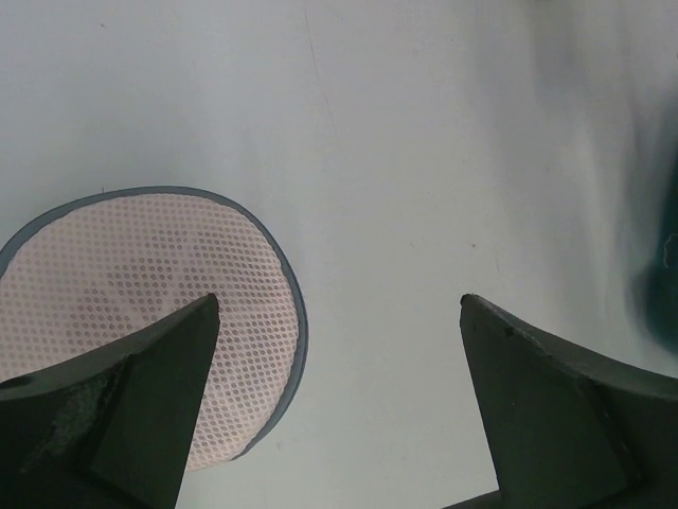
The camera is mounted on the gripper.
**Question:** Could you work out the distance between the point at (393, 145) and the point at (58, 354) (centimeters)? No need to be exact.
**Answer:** 32

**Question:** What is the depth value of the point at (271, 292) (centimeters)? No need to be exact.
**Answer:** 24

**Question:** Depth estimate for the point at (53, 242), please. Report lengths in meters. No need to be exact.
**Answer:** 0.20

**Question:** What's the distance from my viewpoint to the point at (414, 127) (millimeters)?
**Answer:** 412

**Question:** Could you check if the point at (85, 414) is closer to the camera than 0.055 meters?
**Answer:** No

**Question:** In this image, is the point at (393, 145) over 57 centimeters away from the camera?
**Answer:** No

